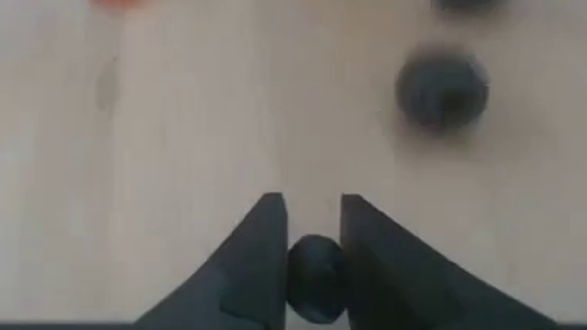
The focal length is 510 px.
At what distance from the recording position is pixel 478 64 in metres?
0.160

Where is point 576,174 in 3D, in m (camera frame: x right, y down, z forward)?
(0.075, 0.002, 0.138)

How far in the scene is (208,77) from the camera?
166mm

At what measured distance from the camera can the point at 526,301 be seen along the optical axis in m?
0.122

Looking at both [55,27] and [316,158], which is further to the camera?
[55,27]

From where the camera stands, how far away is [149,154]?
152 millimetres

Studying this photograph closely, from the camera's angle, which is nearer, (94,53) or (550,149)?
(550,149)

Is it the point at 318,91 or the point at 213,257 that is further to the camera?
the point at 318,91

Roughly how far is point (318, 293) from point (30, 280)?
84 mm

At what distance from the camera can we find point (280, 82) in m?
0.163

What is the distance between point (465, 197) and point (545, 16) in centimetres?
7.6

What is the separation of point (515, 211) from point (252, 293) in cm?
9.2

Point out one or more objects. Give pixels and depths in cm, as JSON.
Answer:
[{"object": "small dark round berry", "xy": [313, 276], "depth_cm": 9.5}]

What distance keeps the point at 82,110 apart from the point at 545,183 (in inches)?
5.52

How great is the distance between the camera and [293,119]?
0.506 ft

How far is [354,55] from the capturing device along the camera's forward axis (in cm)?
16.6

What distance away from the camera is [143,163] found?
150 mm

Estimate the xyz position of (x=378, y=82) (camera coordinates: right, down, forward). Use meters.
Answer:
(0.026, -0.026, 0.159)
